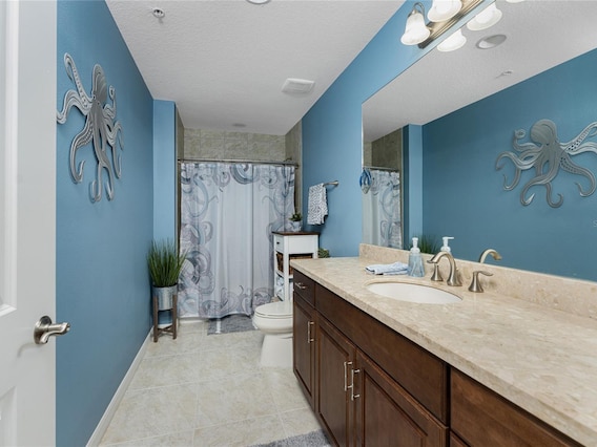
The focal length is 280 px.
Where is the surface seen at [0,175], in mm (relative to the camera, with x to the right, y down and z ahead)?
(-587, -94, 548)

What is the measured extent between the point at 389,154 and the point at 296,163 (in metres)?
1.90

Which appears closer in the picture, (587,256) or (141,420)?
(587,256)

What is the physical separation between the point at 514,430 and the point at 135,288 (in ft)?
7.68

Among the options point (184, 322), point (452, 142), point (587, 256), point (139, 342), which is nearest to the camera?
point (587, 256)

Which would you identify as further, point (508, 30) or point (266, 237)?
point (266, 237)

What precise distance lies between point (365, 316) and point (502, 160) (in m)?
0.79

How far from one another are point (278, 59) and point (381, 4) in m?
0.82

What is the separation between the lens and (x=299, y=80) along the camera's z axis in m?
2.44

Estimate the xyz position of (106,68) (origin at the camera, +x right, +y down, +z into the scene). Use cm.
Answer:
(-109, -88, 159)

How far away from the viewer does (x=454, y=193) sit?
135cm

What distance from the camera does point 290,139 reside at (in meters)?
3.87

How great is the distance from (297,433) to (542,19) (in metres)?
2.08

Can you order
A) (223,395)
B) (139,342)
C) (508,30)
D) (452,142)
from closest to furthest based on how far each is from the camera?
(508,30) < (452,142) < (223,395) < (139,342)

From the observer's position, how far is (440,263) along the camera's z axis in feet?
4.49

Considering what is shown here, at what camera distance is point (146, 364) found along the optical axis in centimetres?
222

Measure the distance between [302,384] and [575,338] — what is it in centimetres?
143

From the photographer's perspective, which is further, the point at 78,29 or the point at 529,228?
the point at 78,29

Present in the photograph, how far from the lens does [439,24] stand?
1.37m

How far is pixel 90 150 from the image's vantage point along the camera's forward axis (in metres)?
1.36

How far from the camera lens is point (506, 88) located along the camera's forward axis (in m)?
1.09

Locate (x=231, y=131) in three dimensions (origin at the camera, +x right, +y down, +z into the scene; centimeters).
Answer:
(-92, -126, 387)

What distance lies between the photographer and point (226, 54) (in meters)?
2.07
